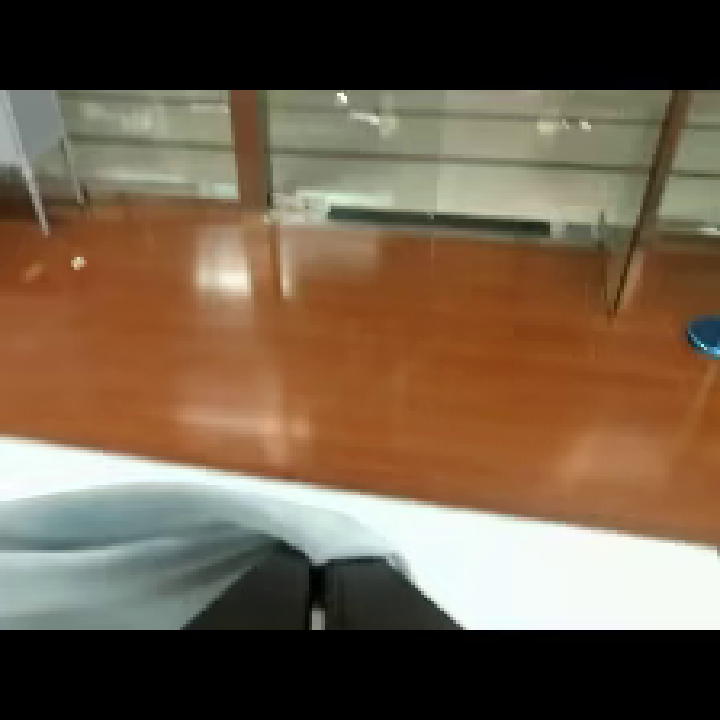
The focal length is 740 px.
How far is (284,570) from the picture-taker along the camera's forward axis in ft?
0.524

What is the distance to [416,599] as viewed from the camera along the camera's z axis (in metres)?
0.144

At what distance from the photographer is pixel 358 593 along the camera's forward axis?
15.0 centimetres

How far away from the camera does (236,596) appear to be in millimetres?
145

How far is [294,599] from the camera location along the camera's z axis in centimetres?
14.6

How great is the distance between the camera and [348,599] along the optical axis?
0.150m

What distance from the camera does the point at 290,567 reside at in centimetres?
16.2

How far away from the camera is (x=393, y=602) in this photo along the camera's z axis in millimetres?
142
